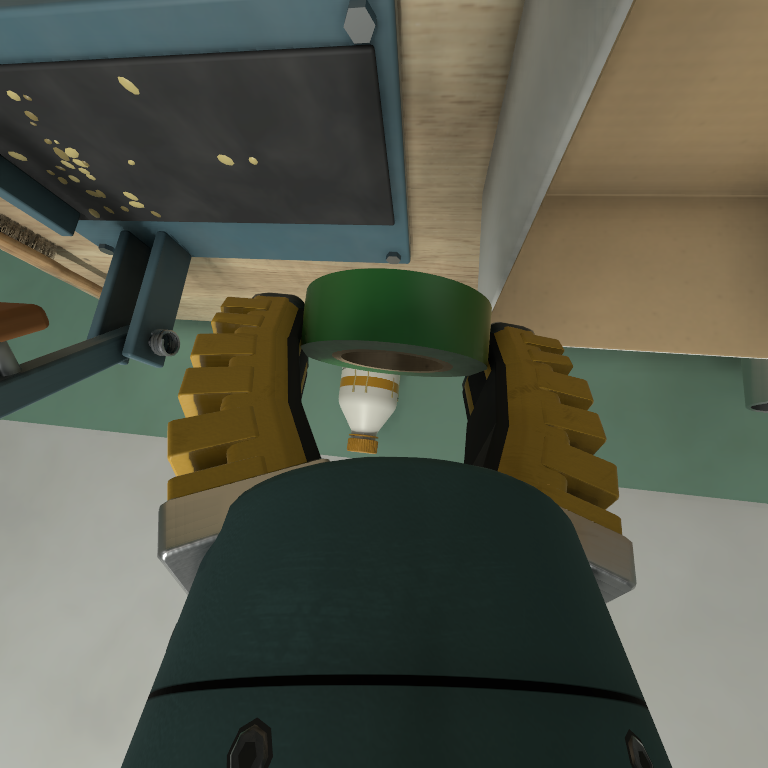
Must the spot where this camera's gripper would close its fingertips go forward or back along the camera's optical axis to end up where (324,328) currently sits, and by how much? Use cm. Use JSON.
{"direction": "back", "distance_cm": 2.6}

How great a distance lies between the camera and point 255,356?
8.4cm

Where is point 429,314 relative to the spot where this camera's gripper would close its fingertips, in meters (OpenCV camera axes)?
(0.009, -0.010, -0.032)

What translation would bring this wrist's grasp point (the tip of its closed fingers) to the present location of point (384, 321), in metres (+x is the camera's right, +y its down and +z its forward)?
(-0.003, -0.008, -0.033)

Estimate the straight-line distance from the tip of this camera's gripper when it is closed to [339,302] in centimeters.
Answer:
3.5

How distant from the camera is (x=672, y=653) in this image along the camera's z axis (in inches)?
16.03

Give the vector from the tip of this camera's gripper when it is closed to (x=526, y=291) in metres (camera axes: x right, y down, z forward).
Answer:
(0.092, -0.054, 0.106)

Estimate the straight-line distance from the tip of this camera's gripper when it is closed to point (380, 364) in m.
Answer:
0.015

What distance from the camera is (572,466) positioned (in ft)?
0.236

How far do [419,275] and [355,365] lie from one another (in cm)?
5.3

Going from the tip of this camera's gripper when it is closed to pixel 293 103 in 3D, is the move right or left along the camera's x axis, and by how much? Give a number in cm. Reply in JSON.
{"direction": "left", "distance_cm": 5.2}

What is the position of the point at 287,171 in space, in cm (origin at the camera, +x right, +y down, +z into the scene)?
(-6.5, -14.3, 22.8)

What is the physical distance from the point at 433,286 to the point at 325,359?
5.3 cm

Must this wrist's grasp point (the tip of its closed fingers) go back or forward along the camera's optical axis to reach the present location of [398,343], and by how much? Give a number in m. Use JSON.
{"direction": "back", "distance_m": 0.034}

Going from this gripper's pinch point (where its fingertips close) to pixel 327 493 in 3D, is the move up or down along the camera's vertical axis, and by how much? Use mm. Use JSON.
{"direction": "down", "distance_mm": 22}

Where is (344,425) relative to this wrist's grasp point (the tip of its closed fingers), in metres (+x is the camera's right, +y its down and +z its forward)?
(-0.063, 0.071, 0.396)

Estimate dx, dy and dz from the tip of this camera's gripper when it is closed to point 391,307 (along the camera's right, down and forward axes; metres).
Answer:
(-0.001, -0.012, -0.033)

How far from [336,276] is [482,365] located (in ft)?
0.163

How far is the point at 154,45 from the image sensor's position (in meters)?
0.167

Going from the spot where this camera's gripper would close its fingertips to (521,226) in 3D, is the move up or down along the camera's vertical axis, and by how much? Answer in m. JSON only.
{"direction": "up", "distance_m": 0.047}
